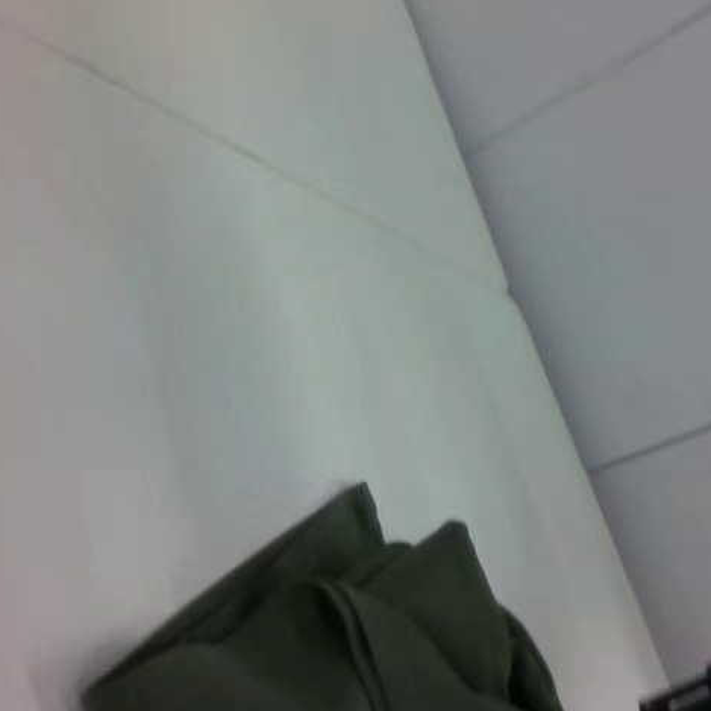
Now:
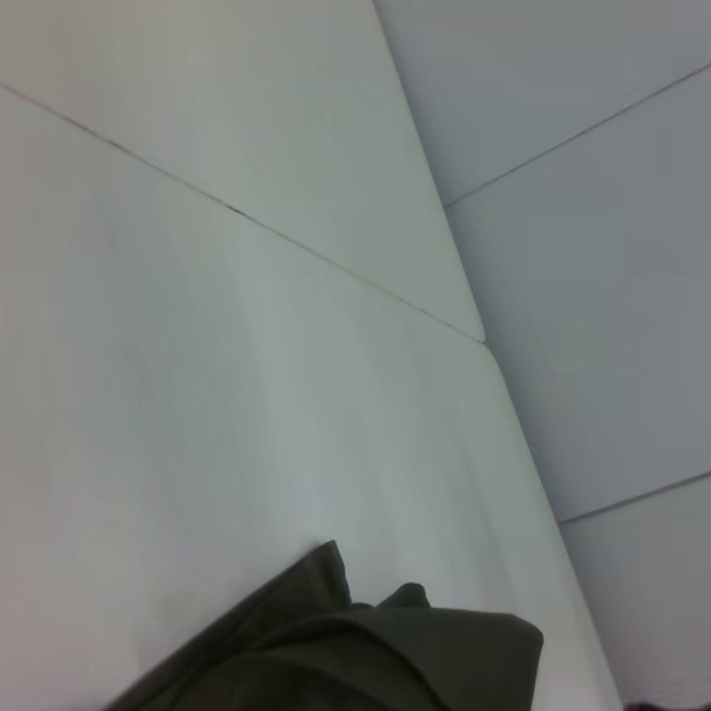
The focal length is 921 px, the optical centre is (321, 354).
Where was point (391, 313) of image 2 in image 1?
[413, 262]
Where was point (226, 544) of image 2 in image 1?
[257, 484]
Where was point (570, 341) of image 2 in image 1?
[595, 288]
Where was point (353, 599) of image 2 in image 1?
[386, 539]
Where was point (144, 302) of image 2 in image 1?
[166, 248]
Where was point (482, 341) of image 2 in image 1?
[505, 291]
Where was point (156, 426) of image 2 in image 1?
[183, 369]
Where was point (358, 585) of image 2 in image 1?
[389, 527]
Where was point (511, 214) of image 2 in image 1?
[532, 162]
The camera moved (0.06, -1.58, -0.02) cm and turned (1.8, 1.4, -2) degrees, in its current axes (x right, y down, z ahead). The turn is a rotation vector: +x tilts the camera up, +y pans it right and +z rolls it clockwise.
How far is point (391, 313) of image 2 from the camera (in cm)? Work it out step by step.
In image 1: (413, 262)
Lens distortion: small
With the camera's turn undone = (413, 262) rotated by (-1.8, -1.4, 2) degrees = (393, 294)
Disparity in y = 294 - 313 = -19 px
Pixels from centre = 294 - 354 = -60 px
Depth = (focal length * move down - pixels from centre * move ahead) / disparity = (921 * (-1.58) - (-60) * (-0.02)) / (-19) = (-1455.18 - 1.2) / (-19) = -1456.38 / (-19) = 76.7 cm
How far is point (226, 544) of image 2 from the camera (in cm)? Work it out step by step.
In image 1: (257, 484)
Lens distortion: small
With the camera's turn undone = (257, 484) rotated by (-1.8, -1.4, 2) degrees = (229, 511)
Disparity in y = 511 - 544 = -33 px
Pixels from centre = 511 - 354 = 157 px
Depth = (focal length * move down - pixels from centre * move ahead) / disparity = (921 * (-1.58) - 157 * (-0.02)) / (-33) = (-1455.18 - (-3.14)) / (-33) = -1452.04 / (-33) = 44.0 cm
